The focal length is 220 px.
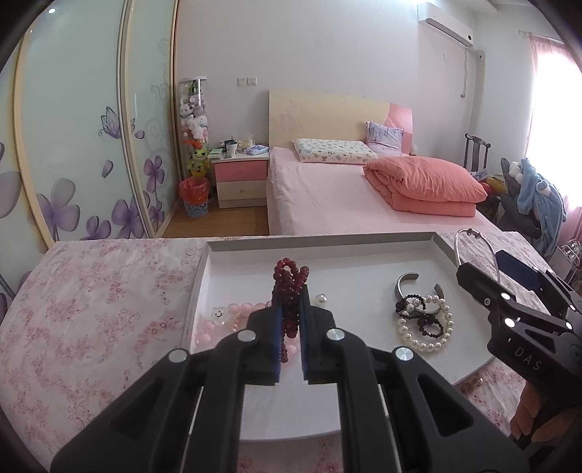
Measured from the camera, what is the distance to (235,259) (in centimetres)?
25.7

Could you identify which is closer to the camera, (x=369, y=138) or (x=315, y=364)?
(x=315, y=364)

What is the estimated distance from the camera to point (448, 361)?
0.153 meters

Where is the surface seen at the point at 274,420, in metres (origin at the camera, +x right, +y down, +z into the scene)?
(-0.012, 0.135, 0.125)

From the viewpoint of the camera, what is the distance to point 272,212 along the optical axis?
4.293 ft

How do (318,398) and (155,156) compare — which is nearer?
(318,398)

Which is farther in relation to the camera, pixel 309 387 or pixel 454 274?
pixel 454 274

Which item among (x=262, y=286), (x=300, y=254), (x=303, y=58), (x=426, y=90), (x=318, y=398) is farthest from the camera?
(x=426, y=90)

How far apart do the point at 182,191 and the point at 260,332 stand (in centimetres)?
182.6

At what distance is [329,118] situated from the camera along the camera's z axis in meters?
1.809

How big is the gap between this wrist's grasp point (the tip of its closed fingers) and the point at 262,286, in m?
0.113

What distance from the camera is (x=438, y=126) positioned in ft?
6.436

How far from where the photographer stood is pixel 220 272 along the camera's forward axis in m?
0.250

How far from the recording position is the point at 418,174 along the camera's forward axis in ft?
3.229

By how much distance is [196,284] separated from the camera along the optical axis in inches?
7.79

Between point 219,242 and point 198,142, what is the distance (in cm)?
178.8

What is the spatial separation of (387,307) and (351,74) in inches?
86.15

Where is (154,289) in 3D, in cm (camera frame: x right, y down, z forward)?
(-15.9, 6.2, 22.3)

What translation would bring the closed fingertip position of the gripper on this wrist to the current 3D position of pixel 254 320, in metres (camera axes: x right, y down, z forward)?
(-0.015, 0.000, -0.042)

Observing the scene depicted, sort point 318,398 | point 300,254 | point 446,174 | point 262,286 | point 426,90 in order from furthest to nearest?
point 426,90
point 446,174
point 300,254
point 262,286
point 318,398

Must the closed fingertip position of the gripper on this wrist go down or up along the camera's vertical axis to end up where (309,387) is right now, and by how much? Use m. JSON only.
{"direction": "down", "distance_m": 0.085}

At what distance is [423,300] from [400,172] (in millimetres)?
994

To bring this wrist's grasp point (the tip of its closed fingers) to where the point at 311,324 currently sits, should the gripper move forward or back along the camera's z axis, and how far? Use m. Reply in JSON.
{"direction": "back", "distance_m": 0.044}

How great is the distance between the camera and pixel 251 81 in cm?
159.9

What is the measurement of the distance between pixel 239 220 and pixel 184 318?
158.7 centimetres

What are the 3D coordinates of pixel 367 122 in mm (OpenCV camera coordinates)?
(721, -1067, 1799)

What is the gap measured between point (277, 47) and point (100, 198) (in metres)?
1.807
